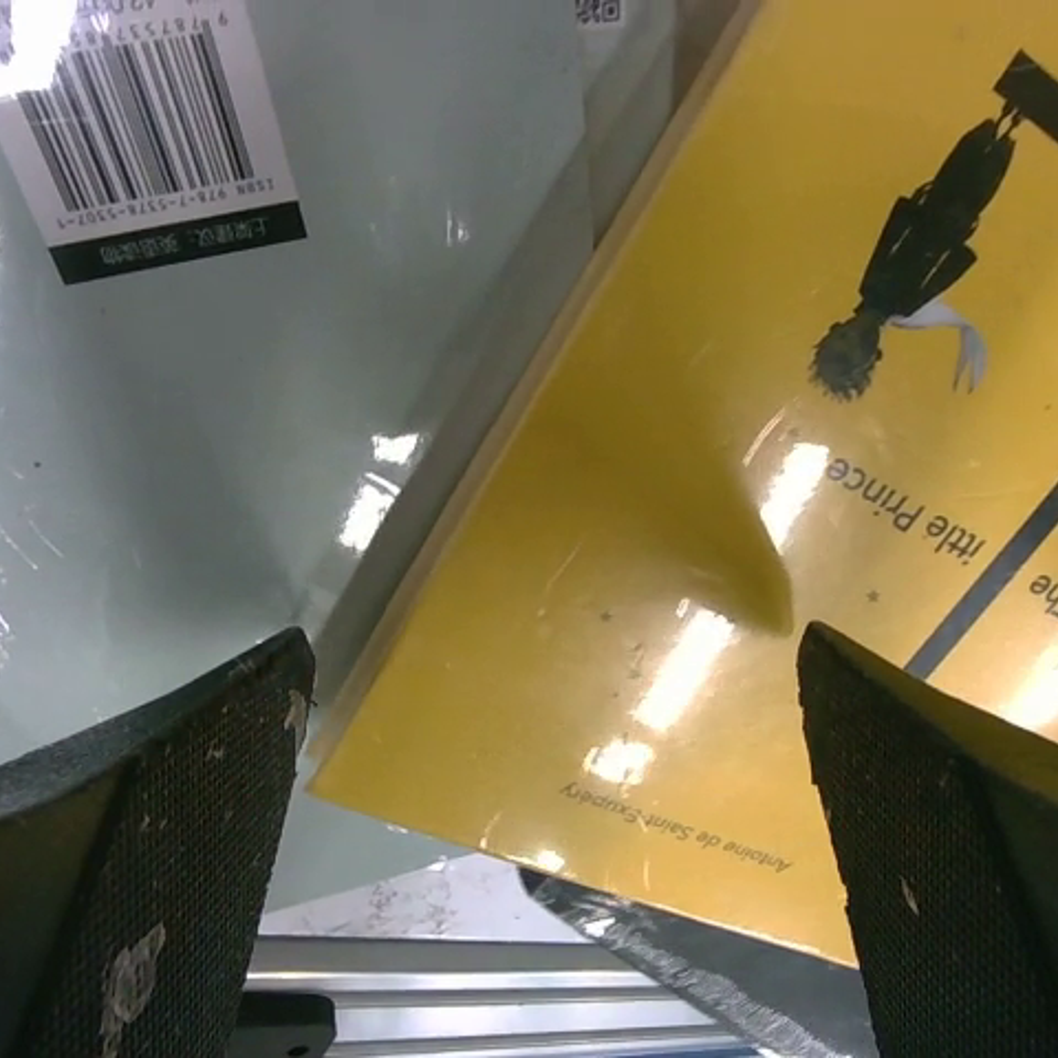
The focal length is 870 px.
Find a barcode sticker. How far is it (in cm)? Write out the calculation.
Position in the image: (128, 109)
Endpoints: (2, 143), (267, 90)
Size in the image = √((267 - 2)² + (143 - 90)²) = 270 px
True size ≈ 3.3 cm
Distance = focal length · true size / size in the image = 870 · 3.3 / 270 = 10.6 cm
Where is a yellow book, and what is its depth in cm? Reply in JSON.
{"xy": [895, 380], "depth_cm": 13.7}
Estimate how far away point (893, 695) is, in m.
0.107
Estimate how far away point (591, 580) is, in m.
0.147
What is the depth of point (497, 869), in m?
0.259
